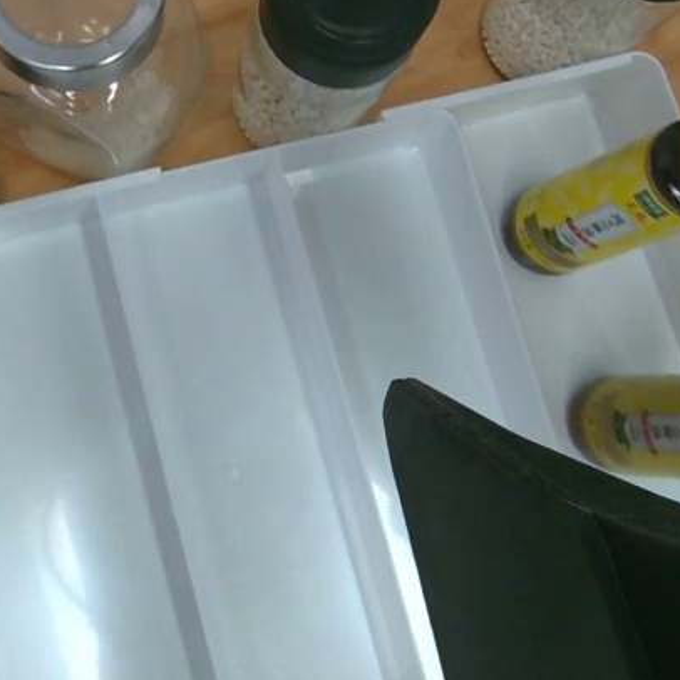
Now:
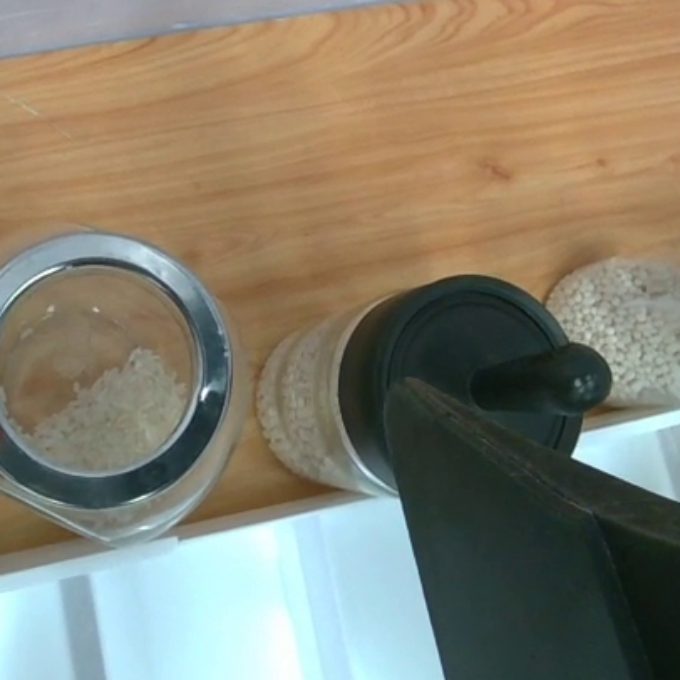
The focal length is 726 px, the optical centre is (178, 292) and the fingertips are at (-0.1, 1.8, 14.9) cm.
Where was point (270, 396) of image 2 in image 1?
[237, 90]
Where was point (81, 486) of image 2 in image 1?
[68, 68]
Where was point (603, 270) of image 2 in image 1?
out of view
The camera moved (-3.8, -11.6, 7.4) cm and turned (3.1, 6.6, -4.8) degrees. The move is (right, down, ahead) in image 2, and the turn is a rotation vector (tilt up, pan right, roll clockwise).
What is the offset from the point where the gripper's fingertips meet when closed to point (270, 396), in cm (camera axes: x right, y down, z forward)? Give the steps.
In image 1: (237, 90)
Lens distortion: small
Corrected for the turn = (237, 90) rotated by (-3.1, -6.6, 4.8) degrees = (168, 134)
Parallax in y = 134 - 396 = -262 px
Pixels from centre = 134 - 292 = -158 px
Depth = (focal length * move down - pixels from centre * move ahead) / parallax = (726 * (-11.6) - (-158) * 7.4) / (-262) = (-8421.6 - (-1169.2)) / (-262) = -7252.4 / (-262) = 27.7 cm
Right of the camera = (x - centre x) * depth / focal length = (270 - 178) * 27.7 / 726 = 3.5 cm
Down from the camera = (y - centre y) * depth / focal length = (396 - 292) * 27.7 / 726 = 4.0 cm
From the fingertips = (right, down, depth) - fingertips = (3.5, 4.0, 27.7) - (-0.1, 1.8, 14.9) = (3.6, 2.2, 12.8) cm
If I closed now, would that point be between the fingertips? no
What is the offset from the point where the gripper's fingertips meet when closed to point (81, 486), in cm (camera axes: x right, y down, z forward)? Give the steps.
In image 1: (68, 68)
Lens distortion: small
Corrected for the turn = (68, 68) rotated by (-3.1, -6.6, 4.8) degrees = (1, 94)
Parallax in y = 94 - 486 = -392 px
Pixels from centre = 94 - 292 = -198 px
Depth = (focal length * move down - pixels from centre * move ahead) / parallax = (726 * (-11.6) - (-198) * 7.4) / (-392) = (-8421.6 - (-1465.2)) / (-392) = -6956.4 / (-392) = 17.7 cm
Right of the camera = (x - centre x) * depth / focal length = (81 - 178) * 17.7 / 726 = -2.4 cm
Down from the camera = (y - centre y) * depth / focal length = (486 - 292) * 17.7 / 726 = 4.7 cm
From the fingertips = (right, down, depth) - fingertips = (-2.4, 4.7, 17.7) - (-0.1, 1.8, 14.9) = (-2.3, 2.9, 2.8) cm
If I closed now, would that point be between the fingertips? no
